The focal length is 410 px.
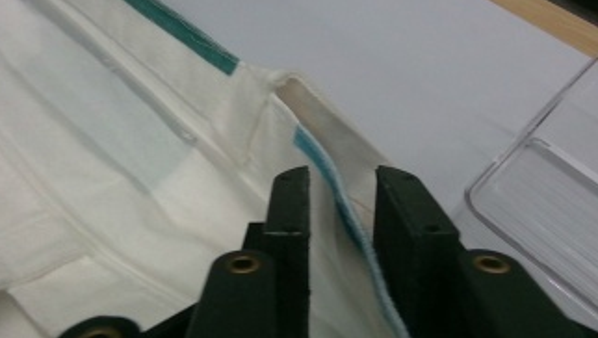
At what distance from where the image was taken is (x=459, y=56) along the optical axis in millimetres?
329

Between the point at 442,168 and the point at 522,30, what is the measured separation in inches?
7.56

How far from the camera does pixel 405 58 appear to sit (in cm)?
32.3

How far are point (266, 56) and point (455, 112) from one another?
14.7 cm

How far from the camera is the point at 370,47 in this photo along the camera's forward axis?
32.6 centimetres

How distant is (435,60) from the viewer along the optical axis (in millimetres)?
324

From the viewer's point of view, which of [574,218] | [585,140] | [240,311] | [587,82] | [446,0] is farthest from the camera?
[446,0]

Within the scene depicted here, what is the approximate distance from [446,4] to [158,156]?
296 mm

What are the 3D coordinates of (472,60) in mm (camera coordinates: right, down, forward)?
(142, -89, 328)

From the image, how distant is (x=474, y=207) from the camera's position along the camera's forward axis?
0.812ft

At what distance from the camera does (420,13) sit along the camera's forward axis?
35.9 centimetres

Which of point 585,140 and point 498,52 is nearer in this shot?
point 585,140

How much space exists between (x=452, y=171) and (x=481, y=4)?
209mm

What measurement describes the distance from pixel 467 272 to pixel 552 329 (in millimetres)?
15

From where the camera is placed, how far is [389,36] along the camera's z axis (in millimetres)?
337

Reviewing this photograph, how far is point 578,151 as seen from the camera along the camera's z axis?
0.280 m

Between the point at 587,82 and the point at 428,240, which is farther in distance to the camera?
the point at 587,82

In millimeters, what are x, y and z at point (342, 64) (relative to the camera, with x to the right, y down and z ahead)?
(34, -81, 312)

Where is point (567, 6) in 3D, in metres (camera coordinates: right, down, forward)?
(0.973, -0.590, 1.435)

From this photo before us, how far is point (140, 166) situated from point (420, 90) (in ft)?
0.668

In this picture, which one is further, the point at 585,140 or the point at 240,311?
the point at 585,140

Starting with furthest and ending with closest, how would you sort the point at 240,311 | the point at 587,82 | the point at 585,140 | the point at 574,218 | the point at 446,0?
the point at 446,0
the point at 587,82
the point at 585,140
the point at 574,218
the point at 240,311

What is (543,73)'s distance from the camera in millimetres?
326
